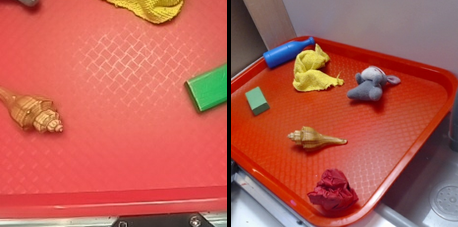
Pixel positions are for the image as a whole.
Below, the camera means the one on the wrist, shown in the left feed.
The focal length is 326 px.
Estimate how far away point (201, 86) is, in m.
0.280
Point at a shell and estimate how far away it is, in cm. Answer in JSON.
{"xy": [25, 107], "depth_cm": 27.9}
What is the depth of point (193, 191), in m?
0.276
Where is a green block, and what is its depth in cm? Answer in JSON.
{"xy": [223, 83], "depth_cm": 28.0}
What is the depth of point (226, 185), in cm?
28.1
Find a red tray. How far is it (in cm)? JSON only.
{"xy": [114, 199], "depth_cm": 27.3}
